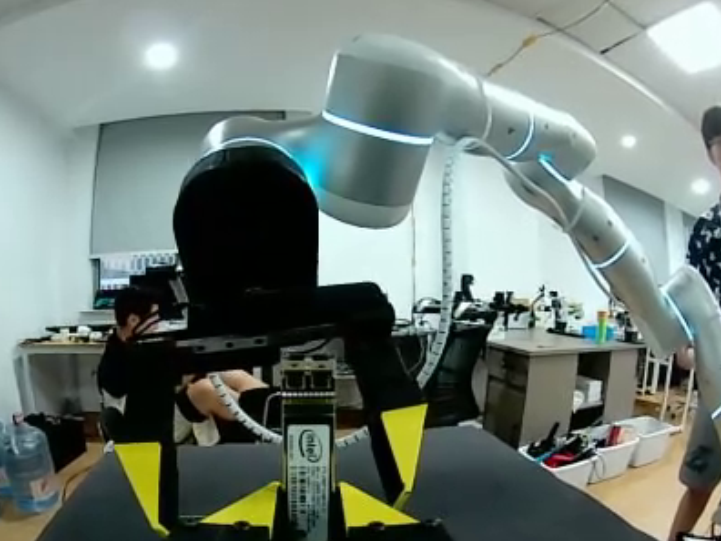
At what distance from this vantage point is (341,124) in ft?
0.971

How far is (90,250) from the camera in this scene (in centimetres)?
270.1

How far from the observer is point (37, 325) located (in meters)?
2.064

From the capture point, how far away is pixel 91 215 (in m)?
2.711

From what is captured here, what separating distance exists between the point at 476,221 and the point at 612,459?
7.342 feet

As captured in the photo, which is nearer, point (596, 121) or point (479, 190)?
point (596, 121)

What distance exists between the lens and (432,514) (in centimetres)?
38.3

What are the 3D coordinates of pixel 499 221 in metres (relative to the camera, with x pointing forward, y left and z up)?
(3.336, -1.270, 0.481)

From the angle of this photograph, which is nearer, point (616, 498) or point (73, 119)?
point (616, 498)

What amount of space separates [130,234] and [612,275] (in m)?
3.230

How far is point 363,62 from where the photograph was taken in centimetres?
26.4

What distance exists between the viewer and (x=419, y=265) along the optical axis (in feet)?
10.585

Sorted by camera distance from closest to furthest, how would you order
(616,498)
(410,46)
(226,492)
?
(410,46) < (226,492) < (616,498)

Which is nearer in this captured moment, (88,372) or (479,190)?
(88,372)

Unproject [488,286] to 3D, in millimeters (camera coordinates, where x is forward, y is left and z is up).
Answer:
(3257, -1133, -111)

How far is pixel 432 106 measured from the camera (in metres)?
0.289

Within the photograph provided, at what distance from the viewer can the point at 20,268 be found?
190.4 cm

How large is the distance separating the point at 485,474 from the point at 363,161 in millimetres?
455

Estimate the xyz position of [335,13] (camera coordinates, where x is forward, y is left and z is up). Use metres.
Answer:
(1.733, 0.073, 1.402)

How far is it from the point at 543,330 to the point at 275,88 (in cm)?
268.0

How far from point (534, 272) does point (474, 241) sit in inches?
26.73

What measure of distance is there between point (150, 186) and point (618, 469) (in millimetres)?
3914

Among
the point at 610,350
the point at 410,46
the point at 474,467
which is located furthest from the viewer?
the point at 610,350
